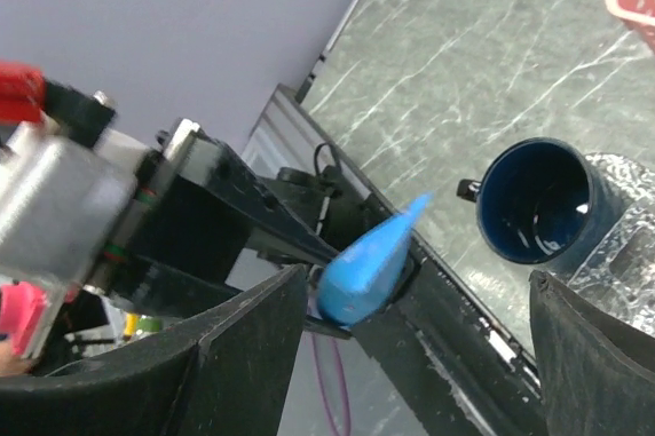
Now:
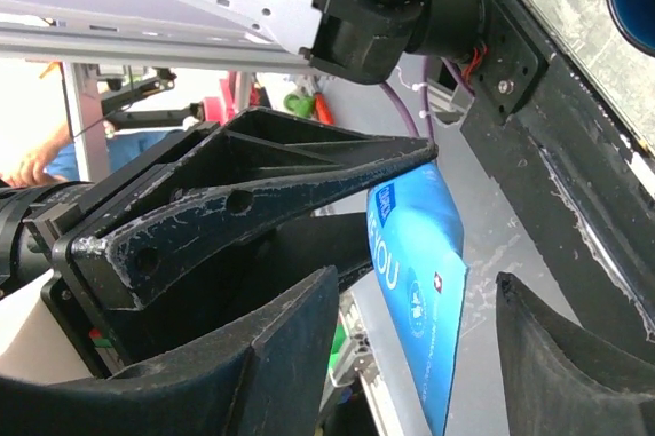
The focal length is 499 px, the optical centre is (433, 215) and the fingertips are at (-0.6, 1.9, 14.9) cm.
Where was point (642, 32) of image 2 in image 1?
[499, 243]
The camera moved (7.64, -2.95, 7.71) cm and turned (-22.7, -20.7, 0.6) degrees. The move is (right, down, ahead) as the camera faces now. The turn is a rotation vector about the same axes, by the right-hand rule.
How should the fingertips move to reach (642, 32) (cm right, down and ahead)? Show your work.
In image 1: (499, 243)
Lens distortion: small
With the camera's turn undone = (499, 243) rotated by (22.7, 20.7, -0.6) degrees = (714, 24)
Shift in x = 714 - 642 = 72 px
Pixels from centre = 714 - 433 = 281 px
Depth = (focal length * move right - pixels from centre * move ahead) / shift = (499 * 7.64 - 281 * 7.71) / 72 = (3812.36 - 2166.51) / 72 = 1645.85 / 72 = 22.9 cm
Right of the camera ≈ 9.7 cm
Down from the camera ≈ -8.4 cm
Offset = (right, down, depth) - fingertips = (9.7, -8.4, 22.9) - (-0.6, 1.9, 14.9) = (10.3, -10.3, 8.0) cm
Between the fingers? no
